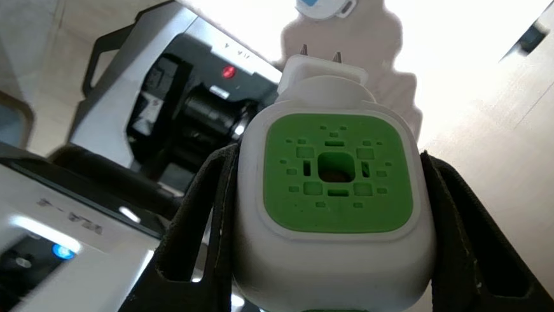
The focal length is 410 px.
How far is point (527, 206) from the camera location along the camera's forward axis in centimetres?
114.5

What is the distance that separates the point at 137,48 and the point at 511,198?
106.9cm

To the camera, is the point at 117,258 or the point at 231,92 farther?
the point at 231,92

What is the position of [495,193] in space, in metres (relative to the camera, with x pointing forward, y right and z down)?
(1.146, 0.633, 0.107)

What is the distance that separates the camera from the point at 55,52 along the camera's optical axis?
1.20 metres

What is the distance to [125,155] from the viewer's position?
1013 millimetres

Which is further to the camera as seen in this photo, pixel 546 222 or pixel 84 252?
pixel 546 222

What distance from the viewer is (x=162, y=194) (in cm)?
52.8

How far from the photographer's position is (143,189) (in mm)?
516

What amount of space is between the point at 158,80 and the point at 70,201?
606 millimetres

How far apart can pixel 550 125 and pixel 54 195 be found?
1.17 m

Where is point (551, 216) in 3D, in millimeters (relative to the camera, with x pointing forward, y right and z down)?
(1142, 802, 175)

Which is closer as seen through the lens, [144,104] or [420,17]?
[420,17]

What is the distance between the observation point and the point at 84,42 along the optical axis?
1.17 m

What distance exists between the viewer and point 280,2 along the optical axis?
1.174 ft

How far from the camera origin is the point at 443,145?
3.707ft

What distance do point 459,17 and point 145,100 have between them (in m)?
0.79

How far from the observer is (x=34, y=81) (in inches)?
49.03

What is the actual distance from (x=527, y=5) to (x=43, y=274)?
1.698 ft

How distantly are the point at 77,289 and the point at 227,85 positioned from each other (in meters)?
0.66

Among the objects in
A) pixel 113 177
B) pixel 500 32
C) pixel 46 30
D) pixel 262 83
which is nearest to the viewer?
pixel 500 32

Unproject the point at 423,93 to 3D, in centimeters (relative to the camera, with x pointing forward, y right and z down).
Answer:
(36.4, 13.2, -5.6)

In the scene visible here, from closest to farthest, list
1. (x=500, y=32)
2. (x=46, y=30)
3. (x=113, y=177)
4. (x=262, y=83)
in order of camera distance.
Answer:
(x=500, y=32) < (x=113, y=177) < (x=262, y=83) < (x=46, y=30)
